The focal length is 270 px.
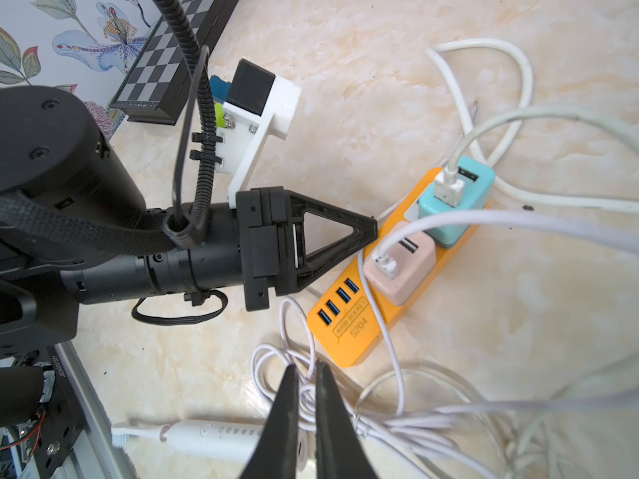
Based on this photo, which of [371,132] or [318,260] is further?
[371,132]

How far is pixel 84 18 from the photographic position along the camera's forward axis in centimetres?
46.3

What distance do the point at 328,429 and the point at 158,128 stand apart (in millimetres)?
529

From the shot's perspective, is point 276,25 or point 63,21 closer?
point 276,25

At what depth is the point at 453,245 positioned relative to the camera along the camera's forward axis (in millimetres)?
183

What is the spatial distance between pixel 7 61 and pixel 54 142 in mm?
585

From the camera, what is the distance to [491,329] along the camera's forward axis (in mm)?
197

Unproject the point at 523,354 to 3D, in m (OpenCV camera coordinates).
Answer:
(0.134, 0.070, 0.187)

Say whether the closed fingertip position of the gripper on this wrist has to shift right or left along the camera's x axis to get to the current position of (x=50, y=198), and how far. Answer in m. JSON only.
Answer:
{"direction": "left", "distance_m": 0.092}

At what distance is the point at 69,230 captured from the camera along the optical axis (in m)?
0.08

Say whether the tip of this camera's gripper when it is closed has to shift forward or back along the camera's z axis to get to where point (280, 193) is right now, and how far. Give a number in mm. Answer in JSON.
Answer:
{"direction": "forward", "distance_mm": 53}

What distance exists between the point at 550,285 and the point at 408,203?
107 mm

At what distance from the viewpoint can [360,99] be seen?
30.1 cm

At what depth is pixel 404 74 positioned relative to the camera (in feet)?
0.95

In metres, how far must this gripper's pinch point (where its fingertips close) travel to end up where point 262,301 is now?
0.06

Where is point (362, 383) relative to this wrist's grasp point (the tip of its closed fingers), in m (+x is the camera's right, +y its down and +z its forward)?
(0.037, 0.058, 0.120)

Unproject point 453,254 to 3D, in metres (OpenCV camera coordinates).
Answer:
(0.101, 0.010, 0.210)

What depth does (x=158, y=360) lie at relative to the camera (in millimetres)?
298

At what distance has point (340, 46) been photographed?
34.0cm

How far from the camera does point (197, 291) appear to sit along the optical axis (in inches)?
6.62

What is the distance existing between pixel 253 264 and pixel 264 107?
0.09m

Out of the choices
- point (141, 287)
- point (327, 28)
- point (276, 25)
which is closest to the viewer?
point (141, 287)

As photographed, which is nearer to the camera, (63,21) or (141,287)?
(141,287)

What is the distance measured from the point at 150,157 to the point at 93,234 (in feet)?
1.39

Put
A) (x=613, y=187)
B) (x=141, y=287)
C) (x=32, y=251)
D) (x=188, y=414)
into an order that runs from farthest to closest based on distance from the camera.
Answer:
(x=188, y=414) > (x=613, y=187) > (x=141, y=287) > (x=32, y=251)

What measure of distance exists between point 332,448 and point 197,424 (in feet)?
0.77

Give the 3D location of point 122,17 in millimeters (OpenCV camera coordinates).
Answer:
(-400, -419, 506)
